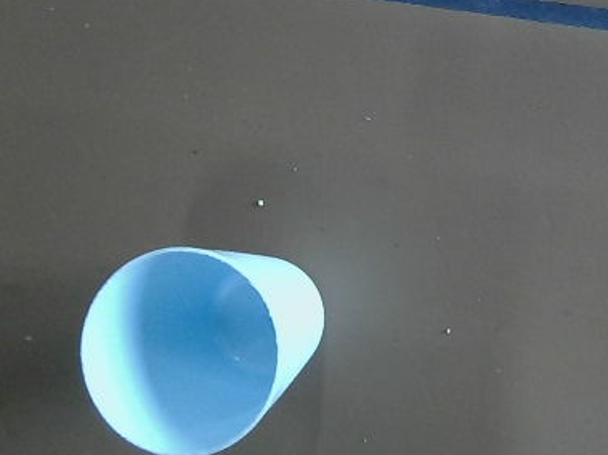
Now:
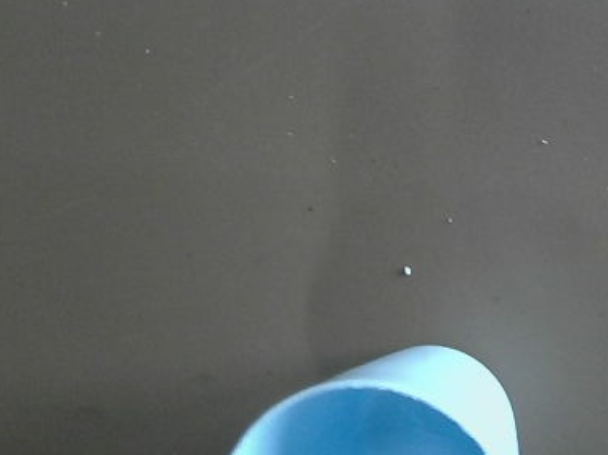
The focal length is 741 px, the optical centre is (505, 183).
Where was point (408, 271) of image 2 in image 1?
[261, 203]
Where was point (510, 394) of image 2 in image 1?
[324, 298]
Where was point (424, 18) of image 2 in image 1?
[291, 21]
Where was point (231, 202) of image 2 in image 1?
[137, 141]
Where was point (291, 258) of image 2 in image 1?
[177, 186]
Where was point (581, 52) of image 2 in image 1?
[400, 56]
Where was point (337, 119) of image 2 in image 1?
[221, 88]
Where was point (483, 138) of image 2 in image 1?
[325, 111]
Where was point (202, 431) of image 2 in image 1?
hidden
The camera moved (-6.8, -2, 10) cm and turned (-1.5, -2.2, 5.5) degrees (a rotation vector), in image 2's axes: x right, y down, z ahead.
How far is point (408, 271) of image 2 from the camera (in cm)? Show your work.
Same point in image 1: (261, 203)
Lens distortion: small
Corrected for the turn = (261, 203) rotated by (1.5, 2.2, -5.5) degrees = (294, 205)
Parallax in x = 294 - 408 = -114 px
Pixels from centre = 294 - 505 = -211 px
Depth = (focal length × move right - pixels from centre × move ahead) / parallax = (741 × (-6.8) - (-211) × 10) / (-114) = (-5038.8 - (-2110)) / (-114) = -2928.8 / (-114) = 25.7 cm
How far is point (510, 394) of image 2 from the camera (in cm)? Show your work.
Same point in image 1: (324, 298)
Lens distortion: small
Corrected for the turn = (324, 298) rotated by (1.5, 2.2, -5.5) degrees = (365, 293)
Parallax in x = 365 - 510 = -145 px
Pixels from centre = 365 - 505 = -140 px
Depth = (focal length × move right - pixels from centre × move ahead) / parallax = (741 × (-6.8) - (-140) × 10) / (-145) = (-5038.8 - (-1400)) / (-145) = -3638.8 / (-145) = 25.1 cm
